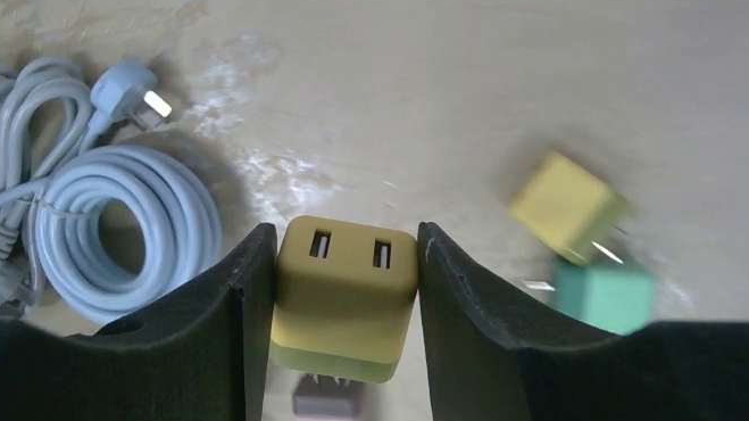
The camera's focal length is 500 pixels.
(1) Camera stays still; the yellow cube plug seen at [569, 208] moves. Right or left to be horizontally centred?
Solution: Left
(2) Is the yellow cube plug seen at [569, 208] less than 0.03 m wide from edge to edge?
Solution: No
